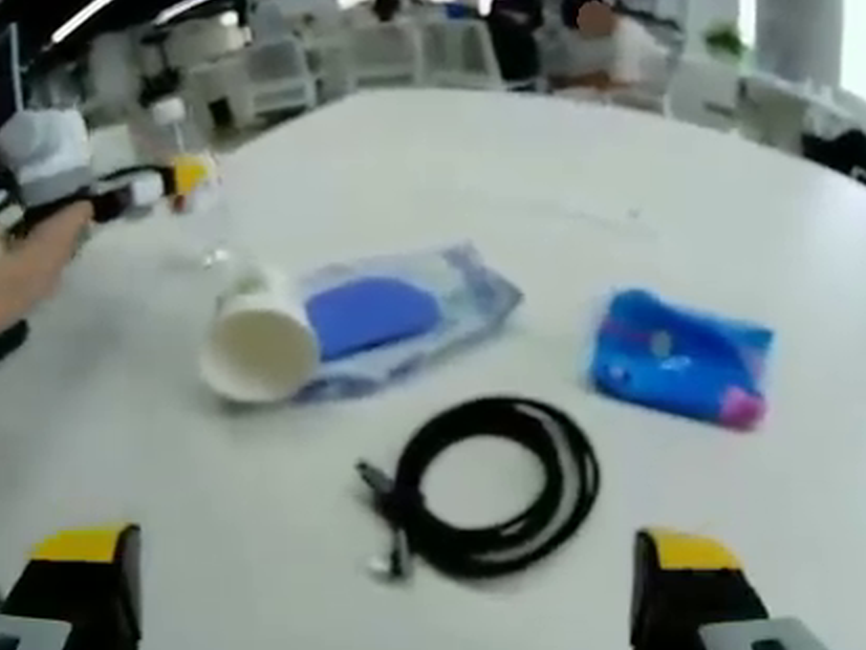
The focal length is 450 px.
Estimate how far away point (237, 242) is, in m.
0.471
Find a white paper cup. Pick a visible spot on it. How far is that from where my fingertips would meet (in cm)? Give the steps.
Where the fingertips would meet: pixel (416, 518), depth ≈ 12.8 cm
White paper cup: pixel (263, 351), depth ≈ 26.1 cm
Ahead = object depth - fingertip depth = 26.1 - 12.8 = 13.3 cm
Right of the fingertips ≈ -8.1 cm
Down from the fingertips ≈ -4.7 cm
Total distance = √(ahead² + right² + down²) = √(13.3² + (-8.1)² + (-4.7)²) = 16.3 cm
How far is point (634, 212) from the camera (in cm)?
41.8
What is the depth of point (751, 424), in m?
0.210
